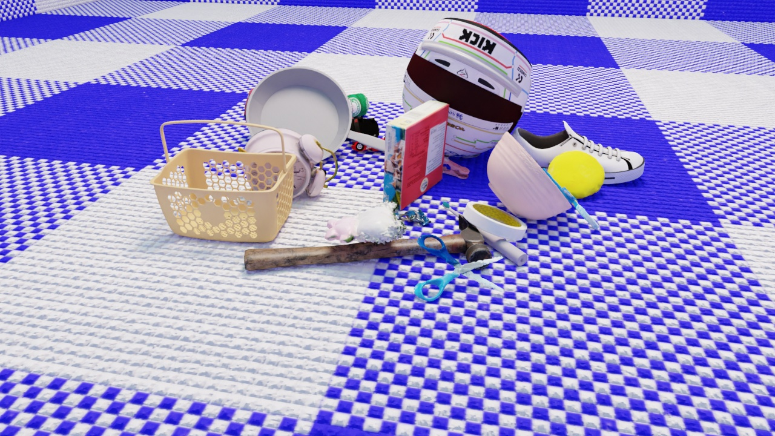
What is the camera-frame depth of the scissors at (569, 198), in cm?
86.7
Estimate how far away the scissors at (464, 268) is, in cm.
71.6
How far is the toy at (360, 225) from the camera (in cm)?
75.5
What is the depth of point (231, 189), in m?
0.749
